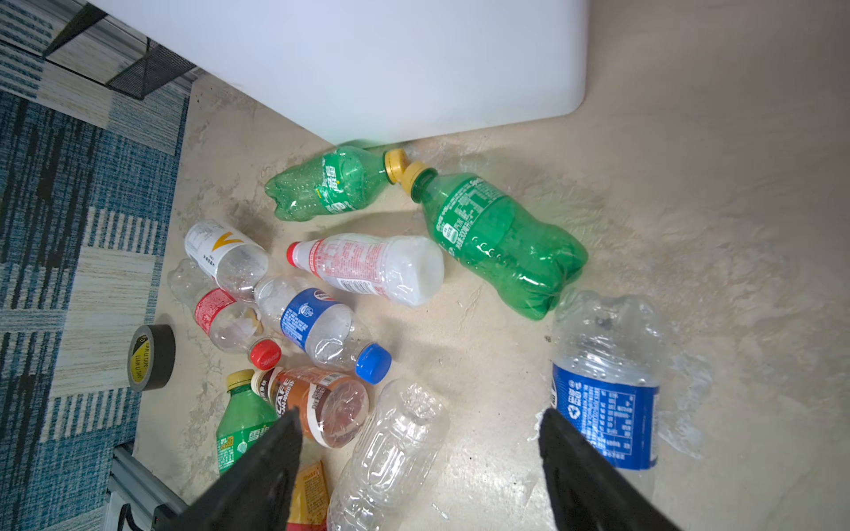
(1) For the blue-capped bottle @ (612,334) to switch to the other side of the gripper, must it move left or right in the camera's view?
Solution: Left.
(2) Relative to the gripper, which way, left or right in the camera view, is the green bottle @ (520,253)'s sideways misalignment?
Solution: Right.
